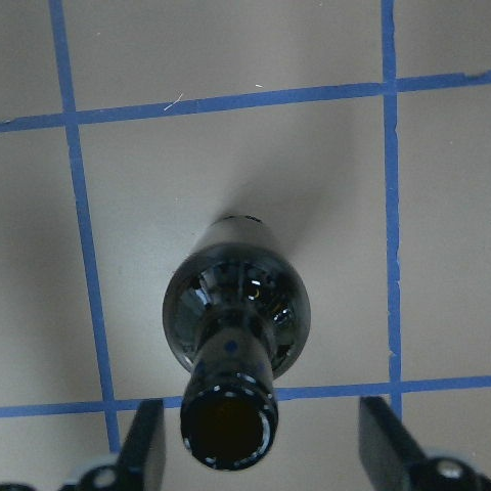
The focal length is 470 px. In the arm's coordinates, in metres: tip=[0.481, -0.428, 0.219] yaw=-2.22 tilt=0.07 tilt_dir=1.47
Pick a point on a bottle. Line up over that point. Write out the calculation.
Bottle: pixel (235, 314)
Where the gripper would land: (261, 420)
Offset right in the image ≈ -0.009 m
Offset up in the image ≈ 0.026 m
Image right, in the arm's axes = (cos(yaw), sin(yaw)) = (cos(-2.22), sin(-2.22)) = (-0.605, -0.797)
Image up, in the arm's axes = (-sin(yaw), cos(yaw)) = (0.797, -0.605)
Move = offset right × image right + offset up × image up = -0.009 × (-0.605, -0.797) + 0.026 × (0.797, -0.605) = (0.026, -0.009) m
New position = tip + move = (0.481, -0.428) + (0.026, -0.009) = (0.507, -0.437) m
Distance to move = √(0.026² + (-0.009)²) = 0.028 m
Lined up to begin with (within 0.02 m)? 0.028 ≥ 0.02, so no
